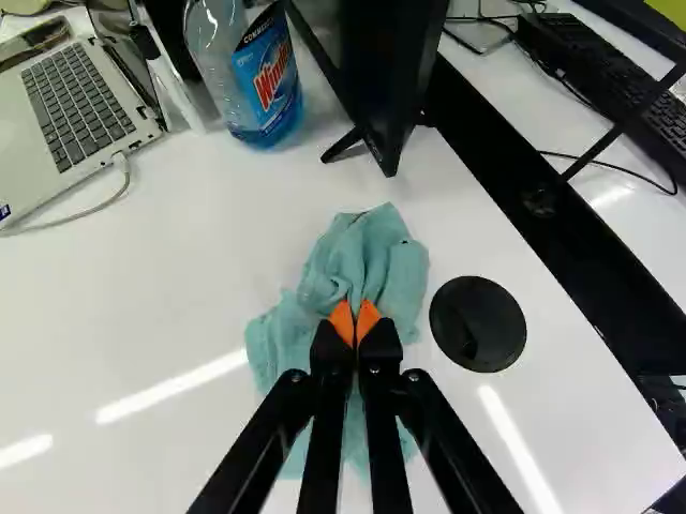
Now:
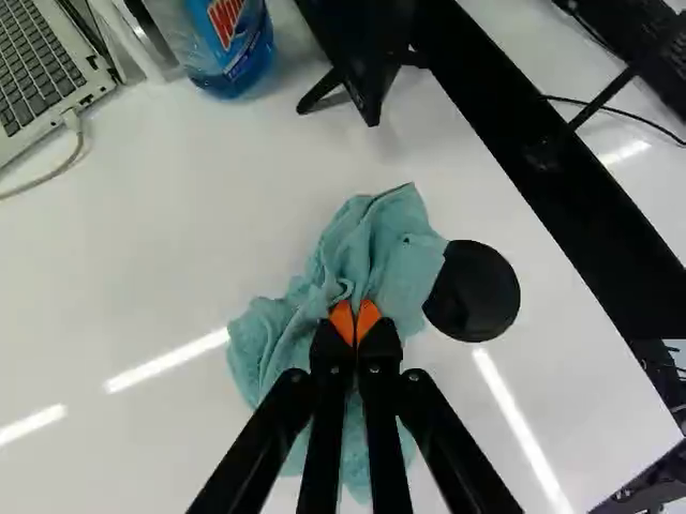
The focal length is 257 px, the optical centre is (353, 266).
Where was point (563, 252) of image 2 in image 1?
[563, 289]
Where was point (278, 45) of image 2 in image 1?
[306, 106]
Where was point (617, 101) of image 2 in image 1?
[605, 155]
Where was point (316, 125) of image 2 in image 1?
[338, 173]
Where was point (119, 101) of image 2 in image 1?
[164, 146]
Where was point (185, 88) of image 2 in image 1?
[224, 139]
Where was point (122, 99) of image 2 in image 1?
[167, 145]
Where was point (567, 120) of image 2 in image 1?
[560, 172]
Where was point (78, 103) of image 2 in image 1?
[127, 147]
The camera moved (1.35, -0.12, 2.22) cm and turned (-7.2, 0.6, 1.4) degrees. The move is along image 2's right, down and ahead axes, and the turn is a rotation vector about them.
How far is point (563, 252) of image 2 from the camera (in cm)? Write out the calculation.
Same point in image 1: (563, 289)
Lens distortion: small
Without the rotation = (563, 289) rotated by (7.2, -0.6, -1.4) degrees = (558, 252)
Parallax in x = 558 − 563 = -5 px, too small to triangulate
Depth ≈ 23.6 cm
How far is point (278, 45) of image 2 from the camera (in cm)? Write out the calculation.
Same point in image 1: (306, 106)
Lens distortion: small
Without the rotation = (306, 106) rotated by (7.2, -0.6, -1.4) degrees = (294, 58)
Parallax in x = 294 − 278 = 16 px
Pixels from centre = 294 − 353 = -59 px
Depth = (focal length × move right − pixels from centre × move ahead) / parallax = (257 × 1.35 − (-59) × 2.22) / 16 = (346.95 − (-130.98)) / 16 = 477.93 / 16 = 29.9 cm
